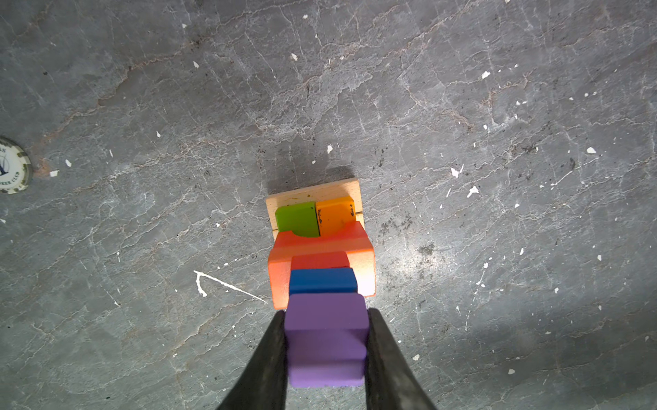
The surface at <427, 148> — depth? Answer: 0.195 m
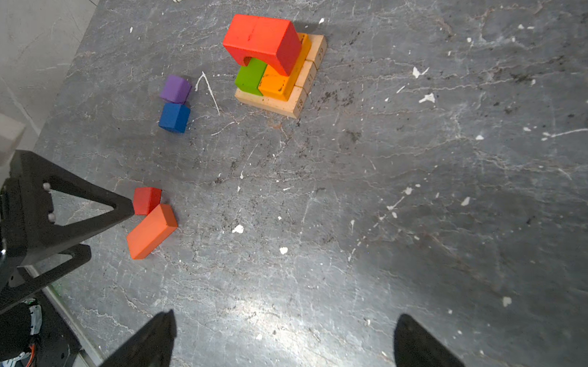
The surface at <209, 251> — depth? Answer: 0.251 m
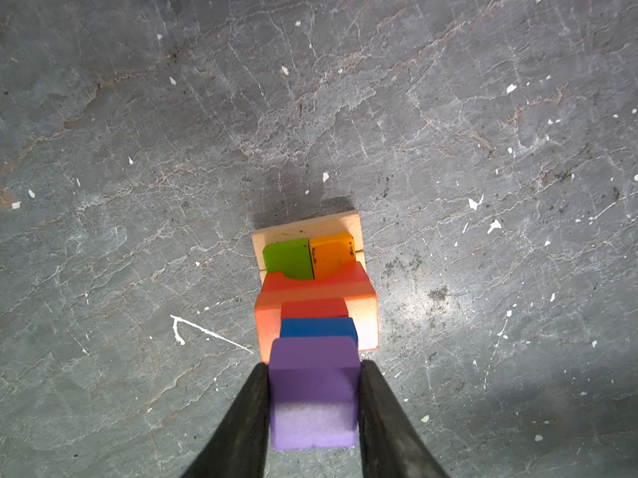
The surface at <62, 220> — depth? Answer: 0.186 m
